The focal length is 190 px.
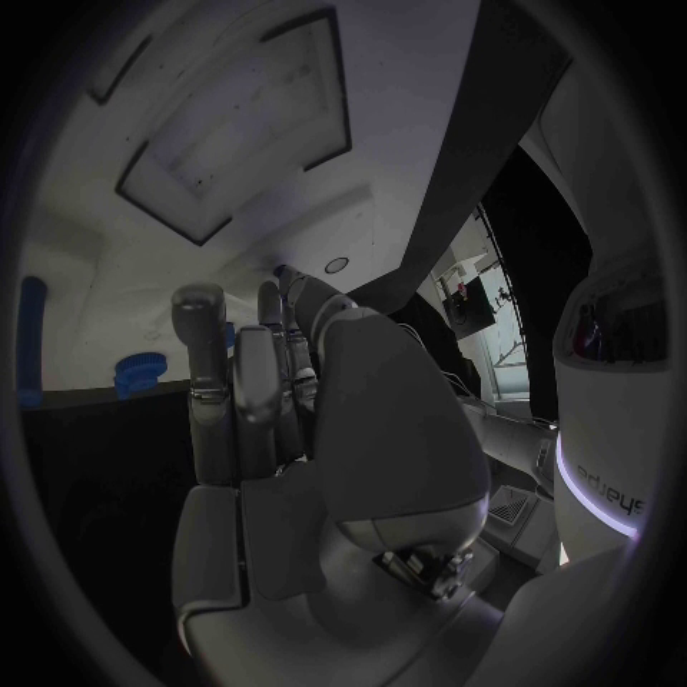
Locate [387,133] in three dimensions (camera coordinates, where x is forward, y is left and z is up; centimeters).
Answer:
(6.5, -2.2, 7.4)

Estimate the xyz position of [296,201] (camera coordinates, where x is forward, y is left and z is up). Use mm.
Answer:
(85, 20, 56)

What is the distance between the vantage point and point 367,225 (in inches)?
5.10

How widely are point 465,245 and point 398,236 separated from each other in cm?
163.1

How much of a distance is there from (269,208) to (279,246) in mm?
32

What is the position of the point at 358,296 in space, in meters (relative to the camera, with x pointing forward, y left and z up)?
(0.307, -0.033, 0.059)

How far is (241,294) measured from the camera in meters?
0.141

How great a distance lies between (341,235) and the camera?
128 mm

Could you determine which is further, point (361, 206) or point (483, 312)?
point (483, 312)

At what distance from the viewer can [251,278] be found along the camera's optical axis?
128mm

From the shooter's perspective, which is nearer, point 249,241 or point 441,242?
point 249,241

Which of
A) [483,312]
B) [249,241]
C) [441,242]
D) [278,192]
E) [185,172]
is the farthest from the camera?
[483,312]

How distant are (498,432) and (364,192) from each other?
0.548 m

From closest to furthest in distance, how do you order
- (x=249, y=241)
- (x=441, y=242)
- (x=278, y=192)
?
1. (x=278, y=192)
2. (x=249, y=241)
3. (x=441, y=242)

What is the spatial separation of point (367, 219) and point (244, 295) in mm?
106

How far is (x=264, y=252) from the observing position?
0.362 ft

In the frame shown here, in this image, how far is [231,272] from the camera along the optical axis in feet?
0.369

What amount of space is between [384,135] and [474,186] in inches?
5.03

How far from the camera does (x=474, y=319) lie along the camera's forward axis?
1.470m

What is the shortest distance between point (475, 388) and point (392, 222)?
1.677 metres

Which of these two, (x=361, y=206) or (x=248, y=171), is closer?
(x=248, y=171)

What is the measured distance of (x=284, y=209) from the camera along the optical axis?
0.086 m

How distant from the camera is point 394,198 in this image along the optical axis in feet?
0.367
